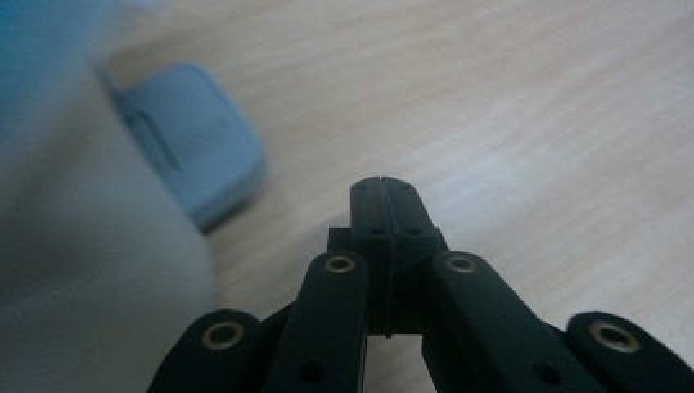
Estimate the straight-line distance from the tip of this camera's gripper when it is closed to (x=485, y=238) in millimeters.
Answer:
44

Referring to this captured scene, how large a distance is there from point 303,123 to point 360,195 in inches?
3.09

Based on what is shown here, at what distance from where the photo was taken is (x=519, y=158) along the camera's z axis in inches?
5.72

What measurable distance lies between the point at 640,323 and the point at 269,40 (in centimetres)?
20.7

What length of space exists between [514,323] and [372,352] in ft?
0.218

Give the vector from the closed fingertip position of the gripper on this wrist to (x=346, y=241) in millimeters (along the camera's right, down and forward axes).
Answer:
(-10, 4, -26)

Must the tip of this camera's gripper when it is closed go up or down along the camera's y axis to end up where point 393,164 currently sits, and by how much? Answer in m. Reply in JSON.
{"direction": "up", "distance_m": 0.021}

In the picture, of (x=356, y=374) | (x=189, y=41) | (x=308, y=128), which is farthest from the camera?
(x=189, y=41)

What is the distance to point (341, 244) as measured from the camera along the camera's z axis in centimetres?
8.7

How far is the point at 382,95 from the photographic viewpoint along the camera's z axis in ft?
0.556

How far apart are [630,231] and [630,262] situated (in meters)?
0.012

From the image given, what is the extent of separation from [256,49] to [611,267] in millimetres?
191

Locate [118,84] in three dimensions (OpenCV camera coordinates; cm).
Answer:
(-12.4, -6.1, 19.1)

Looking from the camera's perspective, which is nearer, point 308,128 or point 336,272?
point 336,272

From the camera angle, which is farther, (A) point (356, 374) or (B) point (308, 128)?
(B) point (308, 128)

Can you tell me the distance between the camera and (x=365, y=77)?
177 millimetres

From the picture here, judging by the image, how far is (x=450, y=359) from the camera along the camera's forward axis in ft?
0.212

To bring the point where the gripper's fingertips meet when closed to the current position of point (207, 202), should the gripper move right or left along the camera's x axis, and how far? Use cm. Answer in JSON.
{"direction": "left", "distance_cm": 5.7}

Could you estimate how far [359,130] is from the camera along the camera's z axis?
6.27 inches

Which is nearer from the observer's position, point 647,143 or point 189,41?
point 647,143

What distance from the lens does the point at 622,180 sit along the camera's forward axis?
0.136 meters

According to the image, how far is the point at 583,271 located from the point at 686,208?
4.9cm

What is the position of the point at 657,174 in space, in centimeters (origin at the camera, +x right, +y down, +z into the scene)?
(12.0, -0.9, 13.7)

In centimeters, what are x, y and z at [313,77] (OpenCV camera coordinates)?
(-1.7, -6.0, 18.0)

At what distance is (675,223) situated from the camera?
0.126m

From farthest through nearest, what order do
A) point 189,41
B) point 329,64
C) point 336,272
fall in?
point 189,41, point 329,64, point 336,272

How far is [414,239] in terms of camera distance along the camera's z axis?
7.8 cm
